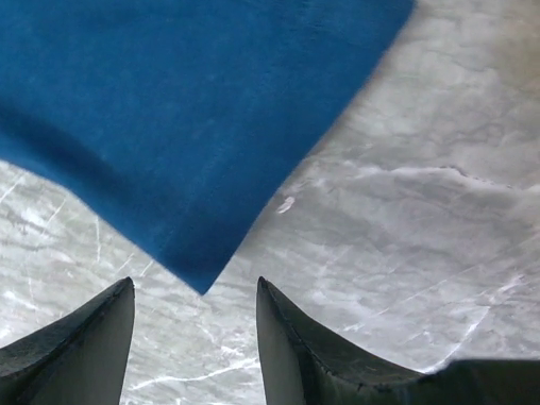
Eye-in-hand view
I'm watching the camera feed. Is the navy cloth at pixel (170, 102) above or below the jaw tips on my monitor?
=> above
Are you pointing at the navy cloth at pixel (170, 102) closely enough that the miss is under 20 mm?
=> no
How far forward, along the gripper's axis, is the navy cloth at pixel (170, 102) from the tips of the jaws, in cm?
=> about 4.6 cm
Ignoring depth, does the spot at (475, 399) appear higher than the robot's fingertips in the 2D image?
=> no
